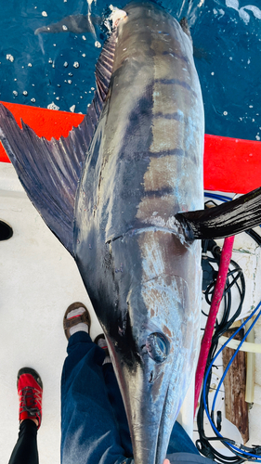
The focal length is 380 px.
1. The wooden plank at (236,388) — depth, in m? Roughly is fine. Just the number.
1.65
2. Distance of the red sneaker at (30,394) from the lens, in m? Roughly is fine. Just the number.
1.43
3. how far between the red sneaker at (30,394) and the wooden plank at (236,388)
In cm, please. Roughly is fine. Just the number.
87
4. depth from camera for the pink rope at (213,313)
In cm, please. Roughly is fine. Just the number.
138
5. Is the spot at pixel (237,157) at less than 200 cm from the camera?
yes
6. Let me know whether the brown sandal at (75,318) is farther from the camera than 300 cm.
no
